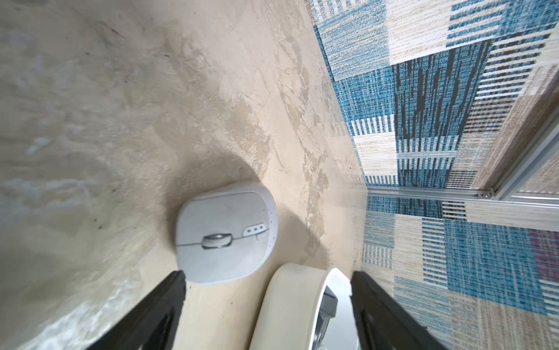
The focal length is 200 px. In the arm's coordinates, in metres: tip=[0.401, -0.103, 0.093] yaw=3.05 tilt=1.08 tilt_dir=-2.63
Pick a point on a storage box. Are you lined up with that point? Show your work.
Storage box: pixel (290, 302)
Spot straight below the gripper: (211, 261)
Gap right in the picture ~ 0.087 m
Gap up in the picture ~ -0.061 m
Picture right, in the arm's axes = (cos(yaw), sin(yaw)) = (cos(3.05), sin(3.05)) = (-0.996, 0.091)
Picture up, in the arm's axes = (-sin(yaw), cos(yaw)) = (-0.091, -0.996)
Move = gap right * picture right + gap up * picture up = 0.087 * (-0.996, 0.091) + (-0.061) * (-0.091, -0.996) = (-0.081, 0.069) m
Goal = tip + move = (0.401, -0.103) + (-0.081, 0.069) = (0.320, -0.034) m
Distance to move = sqrt((-0.081)**2 + 0.069**2) = 0.106 m
Lined up (within 0.02 m)? 0.106 >= 0.02, so no
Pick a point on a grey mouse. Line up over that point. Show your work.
Grey mouse: pixel (225, 234)
Spot straight below the gripper: (211, 261)
Gap right in the picture ~ 0.009 m
Gap up in the picture ~ 0.014 m
Picture right, in the arm's axes = (cos(yaw), sin(yaw)) = (cos(3.05), sin(3.05)) = (-0.996, 0.091)
Picture up, in the arm's axes = (-sin(yaw), cos(yaw)) = (-0.091, -0.996)
Move = gap right * picture right + gap up * picture up = 0.009 * (-0.996, 0.091) + 0.014 * (-0.091, -0.996) = (-0.010, -0.013) m
Goal = tip + move = (0.401, -0.103) + (-0.010, -0.013) = (0.391, -0.116) m
Distance to move = sqrt((-0.010)**2 + (-0.013)**2) = 0.016 m
Lined up already (within 0.02 m)? 0.016 < 0.02, so yes
